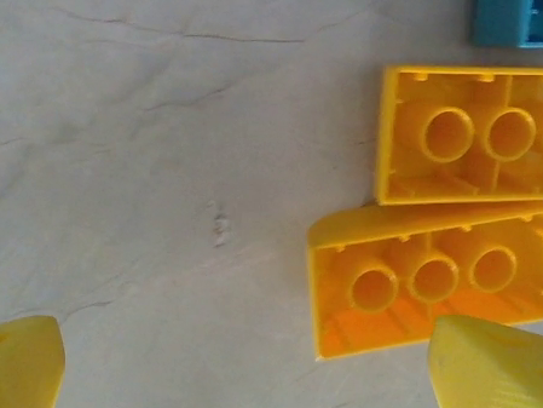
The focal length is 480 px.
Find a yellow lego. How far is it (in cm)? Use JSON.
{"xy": [468, 134], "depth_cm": 11.0}
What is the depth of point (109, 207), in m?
0.126
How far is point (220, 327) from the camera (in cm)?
13.8
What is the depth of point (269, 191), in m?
0.130
